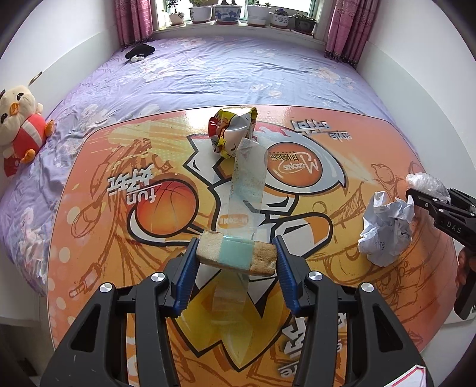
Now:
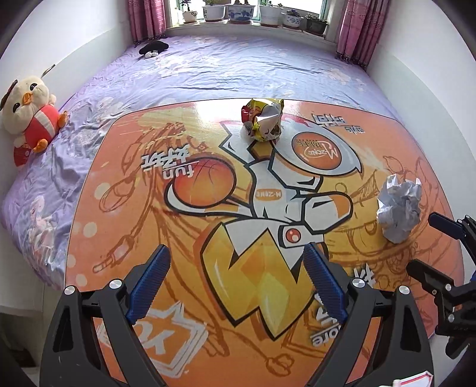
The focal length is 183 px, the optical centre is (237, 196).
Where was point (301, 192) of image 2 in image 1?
[271, 216]
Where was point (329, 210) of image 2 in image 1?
[303, 236]
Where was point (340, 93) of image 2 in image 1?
[329, 92]
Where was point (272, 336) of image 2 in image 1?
[237, 368]
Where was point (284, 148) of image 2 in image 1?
[255, 165]
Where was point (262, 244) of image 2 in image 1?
[224, 276]
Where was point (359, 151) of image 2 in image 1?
[344, 161]
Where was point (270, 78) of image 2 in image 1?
[256, 79]
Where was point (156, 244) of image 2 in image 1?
[121, 274]
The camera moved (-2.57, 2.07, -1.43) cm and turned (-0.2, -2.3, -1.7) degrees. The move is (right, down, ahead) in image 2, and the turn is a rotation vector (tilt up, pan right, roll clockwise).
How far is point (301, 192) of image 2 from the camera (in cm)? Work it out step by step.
Same point in image 1: (271, 216)
Lens distortion: small
Without the rotation = (271, 216) rotated by (0.2, 2.3, 1.7) degrees = (278, 217)
Shift in y = 217 - 192 = 25 px
Pixels from centre = 217 - 196 = 21 px
Depth = (focal length · move down - pixels from centre · move ahead) / shift = (183 · 2.07 - 21 · (-1.43)) / 25 = (378.81 - (-30.03)) / 25 = 408.84 / 25 = 16.4 cm
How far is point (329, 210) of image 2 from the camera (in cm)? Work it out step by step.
Same point in image 1: (303, 236)
Lens distortion: too large to triangulate
Estimated depth ≈ 15.2 cm
